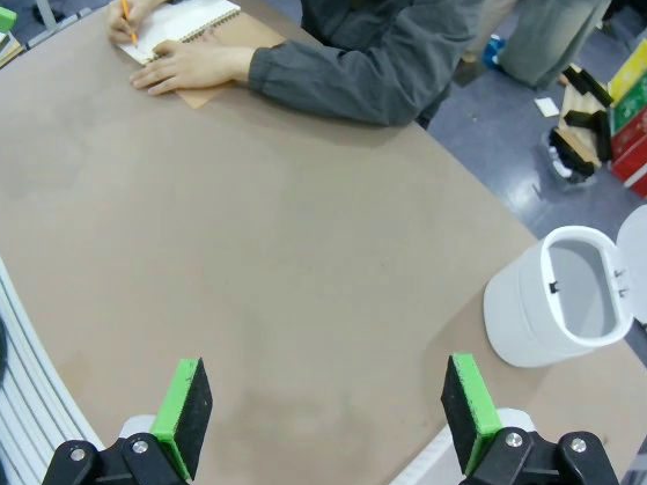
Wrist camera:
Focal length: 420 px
* **camera range to the surface at (607,100):** 200.8 centimetres
* **distance the surface at (630,392) to the surface at (98,328):** 71.5 centimetres
* **more distant of the surface at (29,316) / the surface at (435,6):** the surface at (435,6)
* **the surface at (630,392) distance from viewpoint:** 46.4 centimetres
* **the surface at (29,316) to the surface at (204,130) straight line:** 34.3 centimetres
* **the surface at (204,130) compared to the surface at (98,328), nearer:** the surface at (98,328)
* **the surface at (352,471) camera distance:** 40.5 centimetres
* **est. distance the surface at (352,471) to the surface at (435,6):** 59.4 centimetres
